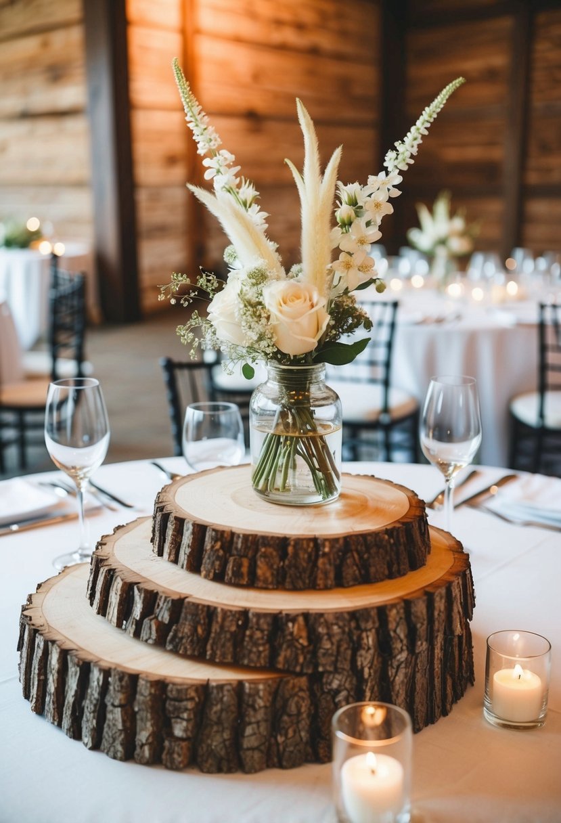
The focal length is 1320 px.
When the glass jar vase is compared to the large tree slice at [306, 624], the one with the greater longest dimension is the large tree slice.
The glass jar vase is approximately 0.09 m in width.
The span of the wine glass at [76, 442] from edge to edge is 0.07 m.
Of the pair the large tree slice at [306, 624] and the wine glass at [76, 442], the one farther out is the wine glass.
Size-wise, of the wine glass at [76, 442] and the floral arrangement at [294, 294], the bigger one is the floral arrangement.
